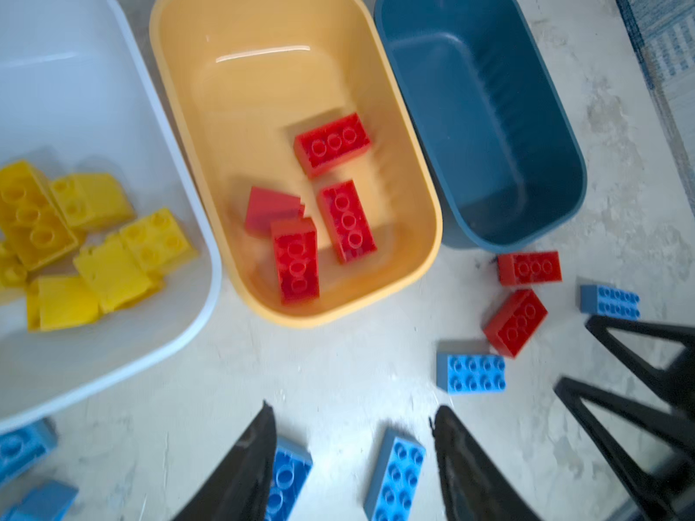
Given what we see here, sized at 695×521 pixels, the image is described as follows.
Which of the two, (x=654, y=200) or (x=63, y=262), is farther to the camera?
(x=654, y=200)

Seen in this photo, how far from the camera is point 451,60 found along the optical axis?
31.7cm

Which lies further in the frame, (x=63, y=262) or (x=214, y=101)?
(x=214, y=101)

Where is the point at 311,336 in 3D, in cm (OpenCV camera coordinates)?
(-3.1, 6.1, 25.7)

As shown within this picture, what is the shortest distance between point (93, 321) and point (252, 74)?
21.9cm

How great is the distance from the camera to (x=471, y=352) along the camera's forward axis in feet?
0.957

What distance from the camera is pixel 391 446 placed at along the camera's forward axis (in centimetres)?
25.0

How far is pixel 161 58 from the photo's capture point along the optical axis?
0.628 ft

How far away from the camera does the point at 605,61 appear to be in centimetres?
39.5

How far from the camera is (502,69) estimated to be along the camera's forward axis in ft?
1.021

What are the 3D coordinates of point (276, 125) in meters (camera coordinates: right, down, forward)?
(-0.063, -0.113, 0.260)

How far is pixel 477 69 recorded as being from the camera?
324mm

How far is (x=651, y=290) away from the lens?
0.367 m

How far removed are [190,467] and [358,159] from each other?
275mm

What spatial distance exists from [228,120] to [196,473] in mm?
263

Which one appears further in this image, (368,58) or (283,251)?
(368,58)

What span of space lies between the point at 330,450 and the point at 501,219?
0.885ft
